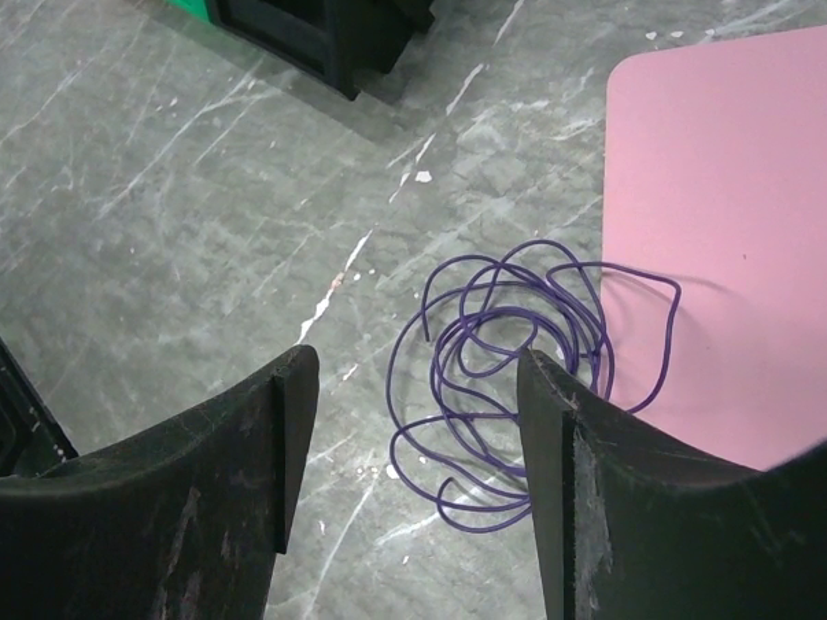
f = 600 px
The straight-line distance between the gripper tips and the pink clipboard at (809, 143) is 18.2 centimeters.
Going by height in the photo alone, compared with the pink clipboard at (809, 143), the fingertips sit lower.
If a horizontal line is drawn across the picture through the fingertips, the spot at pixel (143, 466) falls below it.
